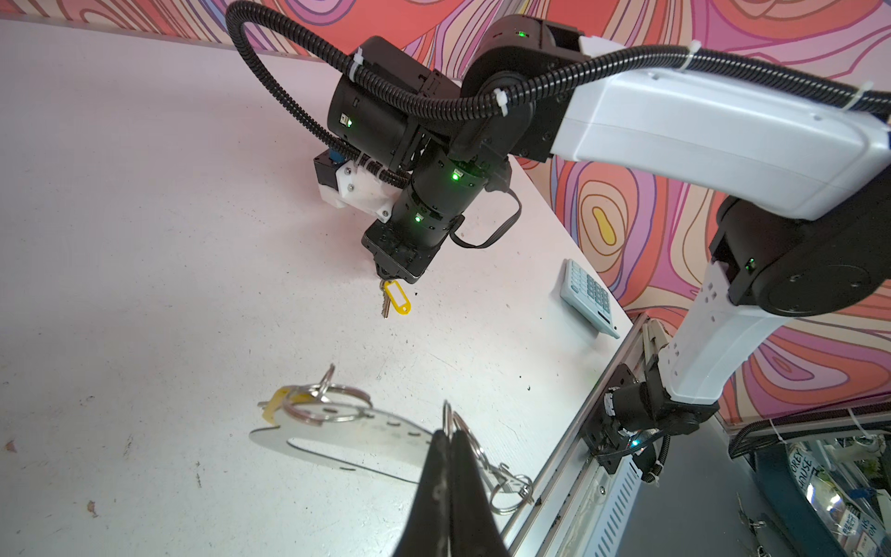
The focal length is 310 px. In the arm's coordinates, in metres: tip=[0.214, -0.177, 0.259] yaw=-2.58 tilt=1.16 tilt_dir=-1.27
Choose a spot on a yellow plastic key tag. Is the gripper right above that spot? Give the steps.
Yellow plastic key tag: at (391, 288)
Going straight down, the gripper lands at: (301, 494)
Error right in the image ≈ 0.053 m
Error up in the image ≈ 0.201 m
Image right, in the arm's axes = (cos(yaw), sin(yaw)) = (cos(-2.58), sin(-2.58)) = (-0.846, -0.533)
Image up, in the arm's axes = (-sin(yaw), cos(yaw)) = (0.533, -0.846)
Move = error right × image right + error up × image up = 0.053 × (-0.846, -0.533) + 0.201 × (0.533, -0.846) = (0.062, -0.198) m
New position = tip + move = (0.214, -0.177) + (0.062, -0.198) = (0.276, -0.375) m
Distance to move = √(0.062² + (-0.198)²) = 0.207 m
Lined up (within 0.02 m)? 0.207 ≥ 0.02, so no
